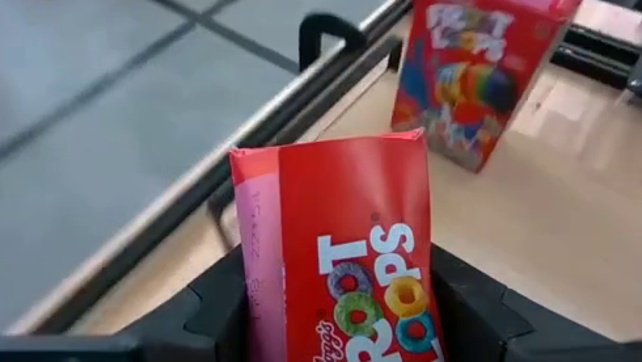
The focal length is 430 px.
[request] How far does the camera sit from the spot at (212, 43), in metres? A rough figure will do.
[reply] 1.98 metres
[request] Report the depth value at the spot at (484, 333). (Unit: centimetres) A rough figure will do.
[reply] 6 centimetres
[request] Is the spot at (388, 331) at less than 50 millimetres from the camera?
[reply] no
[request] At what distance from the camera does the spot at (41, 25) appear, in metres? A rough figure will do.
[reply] 2.06 metres
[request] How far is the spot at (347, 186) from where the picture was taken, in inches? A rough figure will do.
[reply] 3 inches
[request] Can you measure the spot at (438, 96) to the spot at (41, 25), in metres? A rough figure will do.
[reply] 2.44 metres
